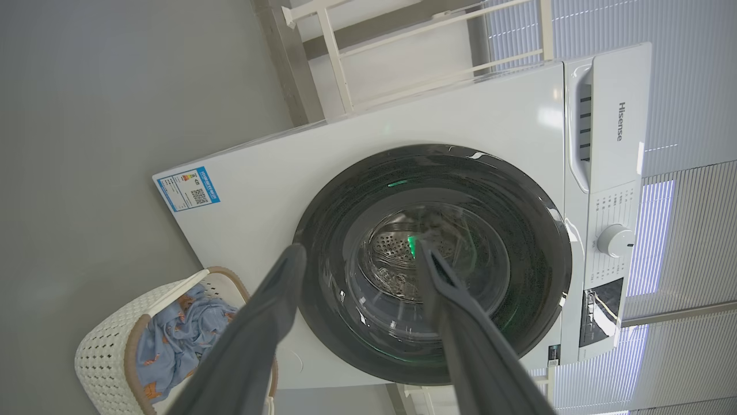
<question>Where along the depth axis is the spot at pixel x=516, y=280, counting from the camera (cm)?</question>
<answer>47.0 centimetres</answer>
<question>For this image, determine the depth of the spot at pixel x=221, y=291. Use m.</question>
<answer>0.488 metres</answer>
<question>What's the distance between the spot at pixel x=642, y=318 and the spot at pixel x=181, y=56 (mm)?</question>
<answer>1999 millimetres</answer>
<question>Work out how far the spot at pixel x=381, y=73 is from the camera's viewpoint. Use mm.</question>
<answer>956 millimetres</answer>
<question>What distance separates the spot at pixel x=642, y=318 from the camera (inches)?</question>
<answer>49.8 inches</answer>
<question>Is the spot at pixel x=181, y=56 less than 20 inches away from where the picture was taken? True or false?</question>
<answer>false</answer>
